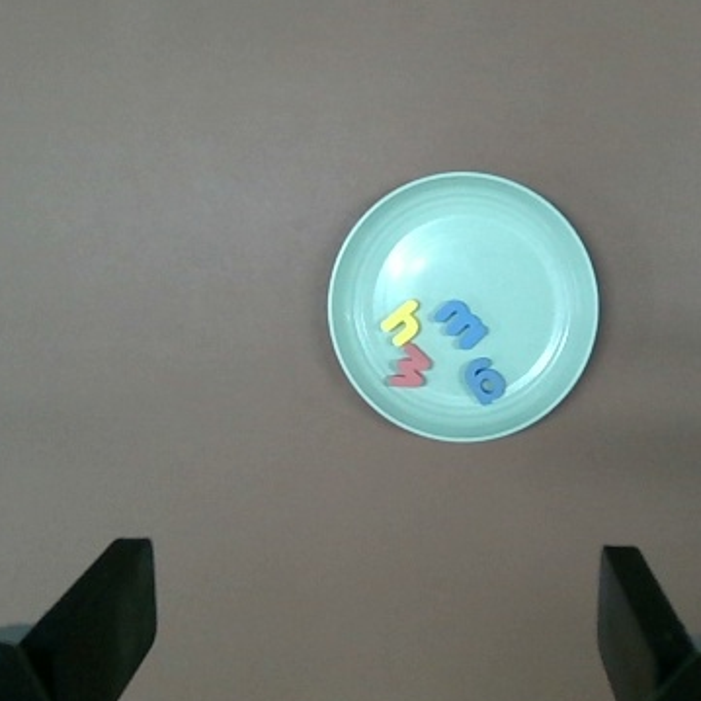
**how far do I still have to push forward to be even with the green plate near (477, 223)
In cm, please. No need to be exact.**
around 42 cm

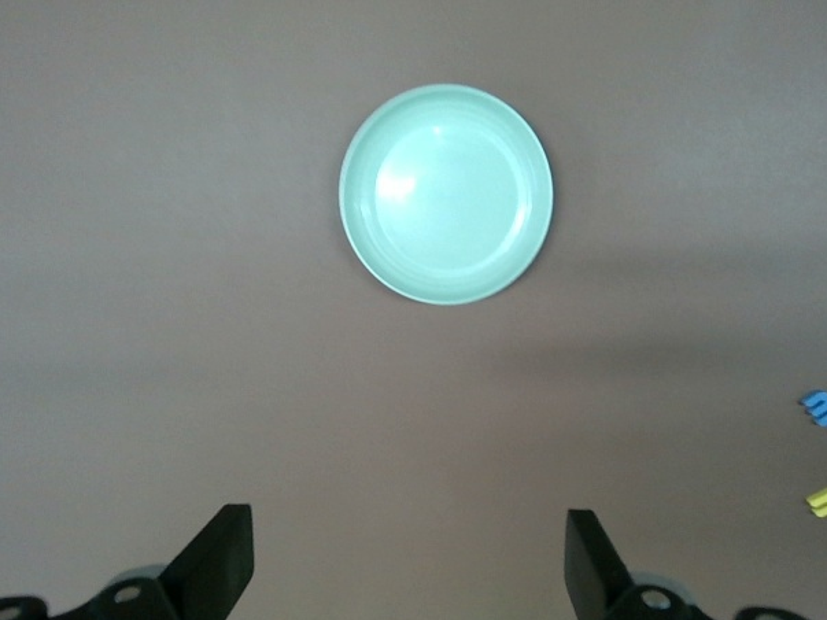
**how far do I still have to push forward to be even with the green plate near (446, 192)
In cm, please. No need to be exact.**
around 37 cm

